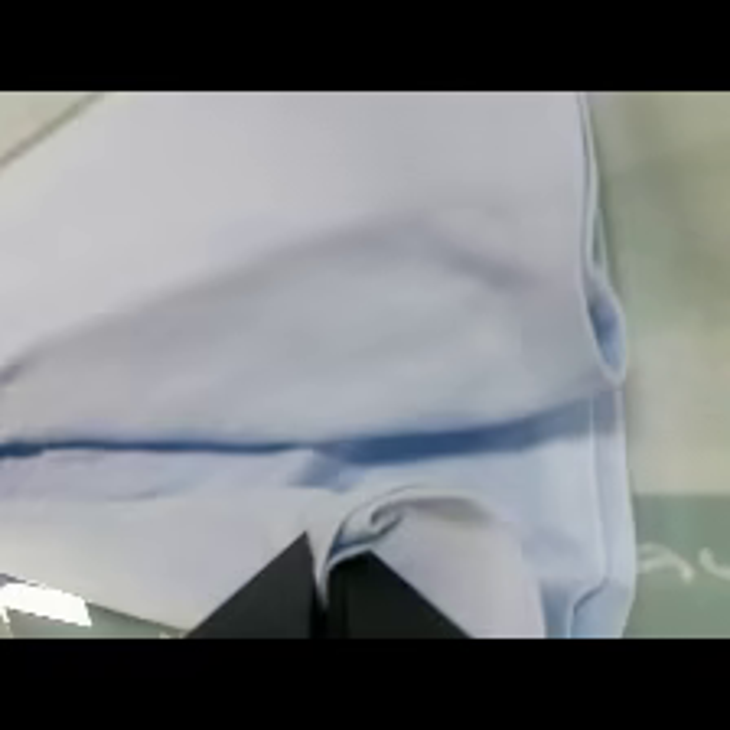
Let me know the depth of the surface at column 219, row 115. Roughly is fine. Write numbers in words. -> two hundred eighty-one millimetres
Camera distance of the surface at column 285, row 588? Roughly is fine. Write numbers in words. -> one hundred fifty-three millimetres
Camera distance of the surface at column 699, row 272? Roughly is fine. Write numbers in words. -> one hundred ninety-nine millimetres
